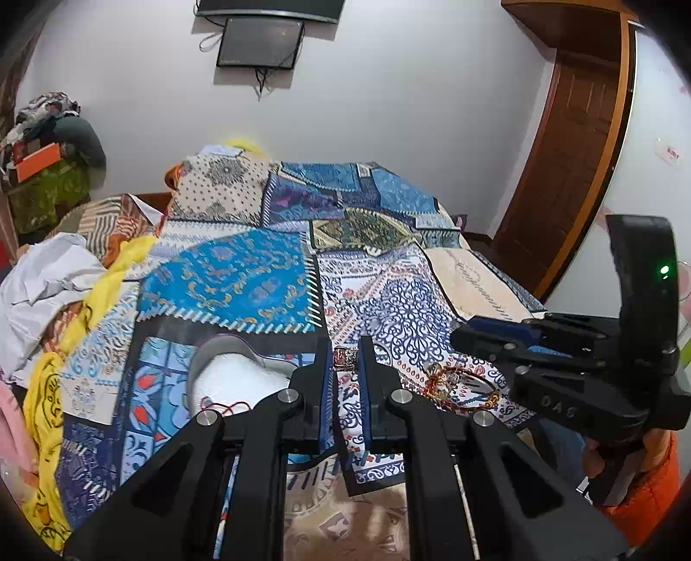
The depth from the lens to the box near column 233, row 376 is 194mm.
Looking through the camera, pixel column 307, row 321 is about 292mm away.
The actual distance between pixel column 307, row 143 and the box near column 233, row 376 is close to 1436mm.
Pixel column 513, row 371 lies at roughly 114mm from the camera.
